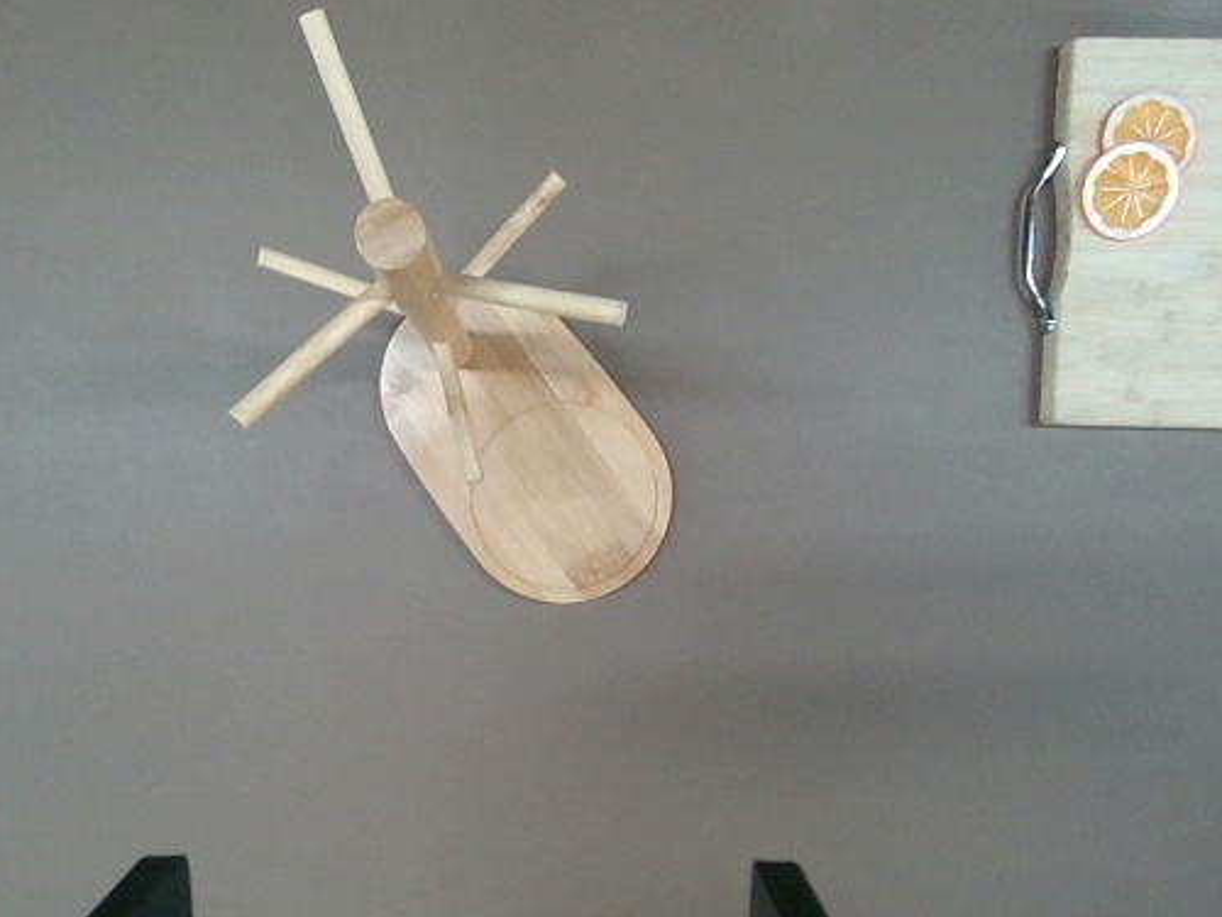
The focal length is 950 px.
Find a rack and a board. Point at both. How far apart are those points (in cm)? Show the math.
Rack: at (524, 429), depth ≈ 60.5 cm
Board: at (1181, 279), depth ≈ 59.5 cm
Difference across the image ≈ 42.7 cm
Depth difference = 60.5 − 59.5 = 1.0 cm
Total distance = √(difference across the image² + depth difference²) = √(42.7² + 1.0²) = 42.7 cm
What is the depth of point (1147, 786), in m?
0.638
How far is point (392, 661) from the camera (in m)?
0.627
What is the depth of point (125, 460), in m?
0.615
